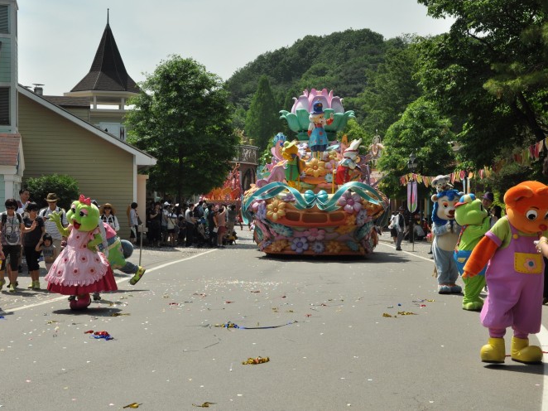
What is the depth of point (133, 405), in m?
5.848
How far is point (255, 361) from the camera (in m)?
7.457
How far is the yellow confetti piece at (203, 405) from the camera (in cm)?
588.1
